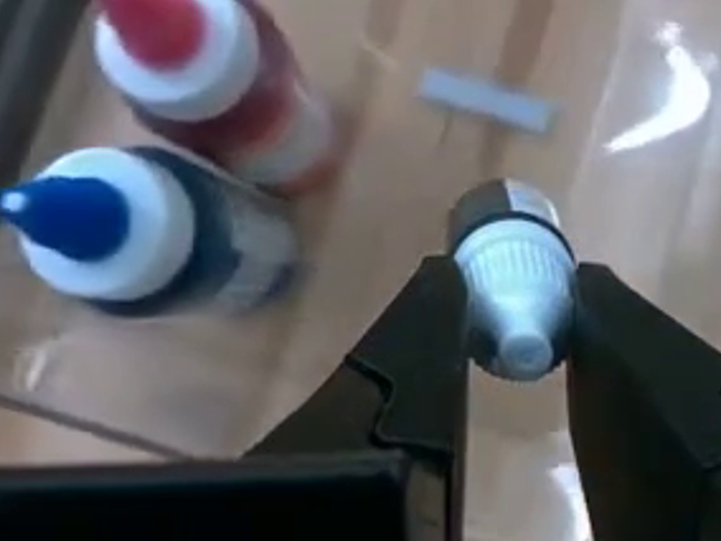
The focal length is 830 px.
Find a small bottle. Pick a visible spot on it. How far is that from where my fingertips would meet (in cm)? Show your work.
Where the fingertips would meet: pixel (539, 308), depth ≈ 11.0 cm
Small bottle: pixel (148, 237), depth ≈ 14.9 cm
Ahead = object depth - fingertip depth = 14.9 - 11.0 = 3.9 cm
Right of the fingertips ≈ -6.7 cm
Down from the fingertips ≈ -0.6 cm
Straight-line distance = √(ahead² + right² + down²) = √(3.9² + (-6.7)² + (-0.6)²) = 7.8 cm
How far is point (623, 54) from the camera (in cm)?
25.3
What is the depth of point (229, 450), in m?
0.236
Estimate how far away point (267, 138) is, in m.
0.179
